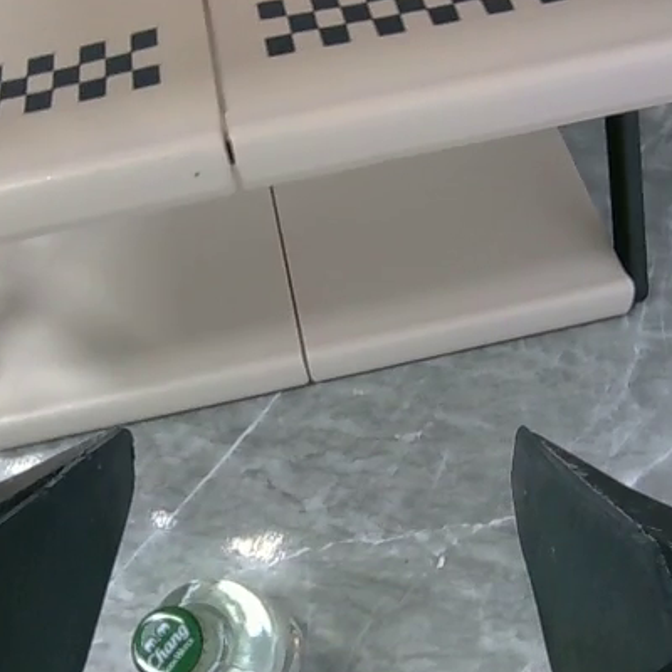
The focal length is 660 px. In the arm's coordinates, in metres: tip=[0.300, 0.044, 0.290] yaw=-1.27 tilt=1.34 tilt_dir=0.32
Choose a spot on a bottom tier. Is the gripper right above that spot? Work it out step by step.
Bottom tier: pixel (121, 321)
Spot straight below the gripper: (379, 601)
Error right in the picture: about -0.178 m
Error up in the picture: about 0.188 m
Picture right, in the arm's axes = (cos(yaw), sin(yaw)) = (cos(-1.27), sin(-1.27)) = (0.296, -0.955)
Picture up, in the arm's axes = (-sin(yaw), cos(yaw)) = (0.955, 0.296)
Move = error right * picture right + error up * picture up = -0.178 * (0.296, -0.955) + 0.188 * (0.955, 0.296) = (0.127, 0.226) m
Goal = tip + move = (0.300, 0.044) + (0.127, 0.226) = (0.427, 0.270) m
Distance to move = sqrt(0.127^2 + 0.226^2) = 0.259 m
Lined up (within 0.02 m)? 0.259 >= 0.02, so no
